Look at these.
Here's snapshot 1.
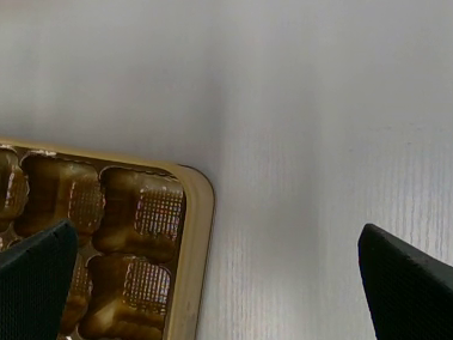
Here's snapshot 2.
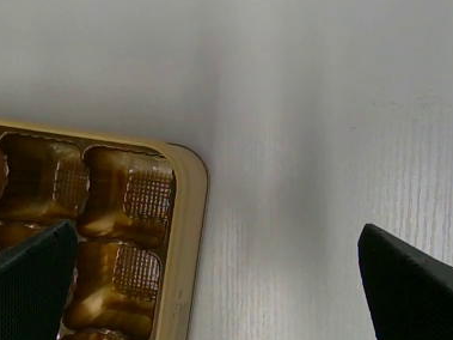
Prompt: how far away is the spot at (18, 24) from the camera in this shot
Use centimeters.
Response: approximately 27.0 centimeters

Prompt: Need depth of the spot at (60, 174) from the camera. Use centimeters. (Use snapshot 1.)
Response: approximately 25.5 centimeters

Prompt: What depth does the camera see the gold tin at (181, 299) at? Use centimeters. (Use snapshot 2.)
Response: approximately 22.7 centimeters

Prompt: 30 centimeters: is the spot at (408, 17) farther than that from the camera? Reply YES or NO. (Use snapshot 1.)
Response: NO

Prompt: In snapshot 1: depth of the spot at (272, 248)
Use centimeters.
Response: approximately 26.1 centimeters

